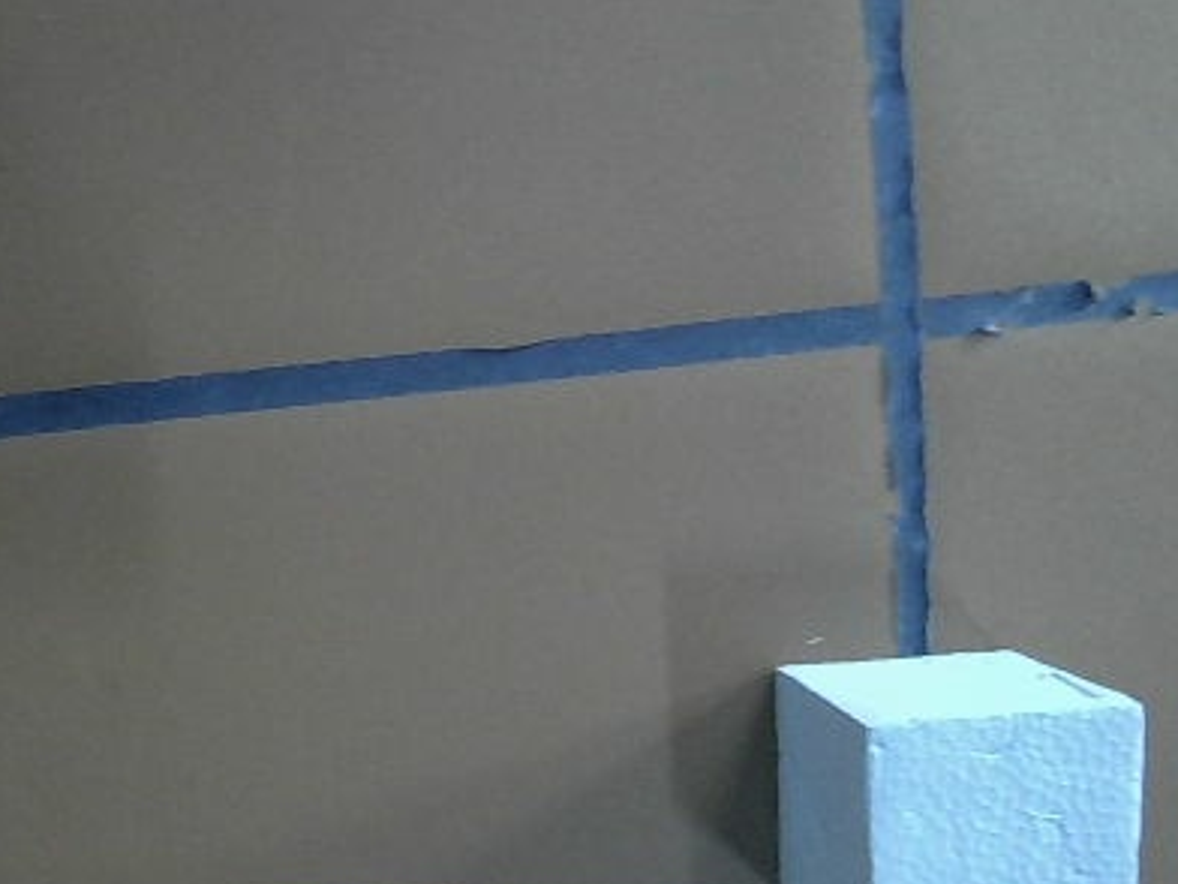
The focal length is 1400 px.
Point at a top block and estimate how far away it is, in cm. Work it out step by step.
Position in the image: (954, 789)
Endpoints: (784, 831), (1141, 819)
Size in the image = √((1141 - 784)² + (831 - 819)²) = 357 px
Physical size ≈ 7.9 cm
Distance from the camera = focal length · physical size / size in the image = 1400 · 7.9 / 357 = 31.0 cm
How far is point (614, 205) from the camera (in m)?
0.33
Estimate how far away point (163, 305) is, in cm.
32.7
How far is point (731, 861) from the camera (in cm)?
35.3
